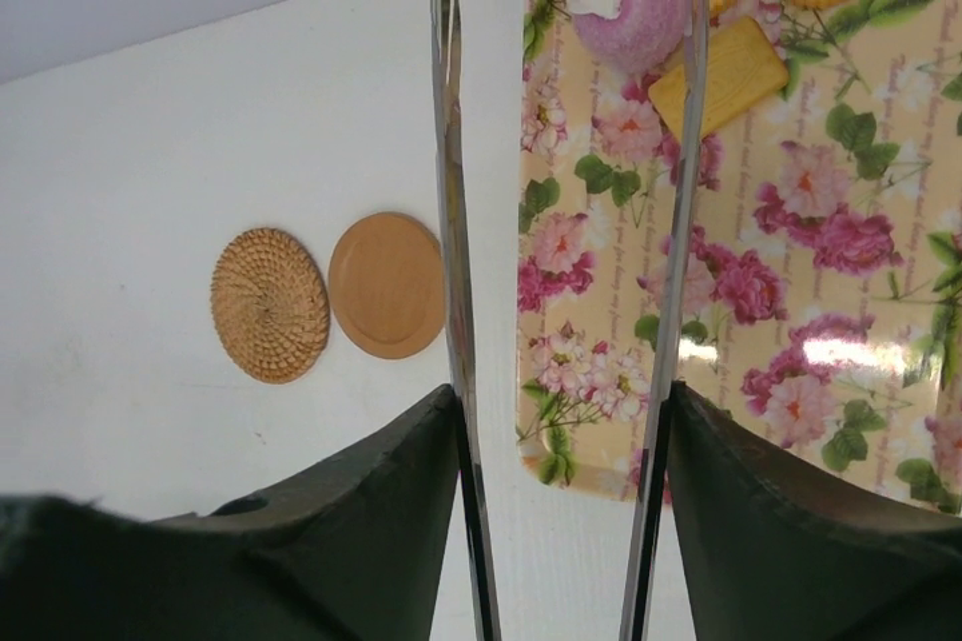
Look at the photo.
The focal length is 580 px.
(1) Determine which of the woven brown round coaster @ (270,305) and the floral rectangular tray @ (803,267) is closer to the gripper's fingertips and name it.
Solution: floral rectangular tray
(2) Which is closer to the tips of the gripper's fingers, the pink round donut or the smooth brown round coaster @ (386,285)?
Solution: pink round donut
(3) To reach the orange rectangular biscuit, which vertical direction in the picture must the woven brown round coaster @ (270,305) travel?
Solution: up
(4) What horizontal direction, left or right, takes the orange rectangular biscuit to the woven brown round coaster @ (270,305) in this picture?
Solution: left
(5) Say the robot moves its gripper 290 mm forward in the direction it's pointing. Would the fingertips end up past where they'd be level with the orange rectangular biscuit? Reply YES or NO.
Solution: YES
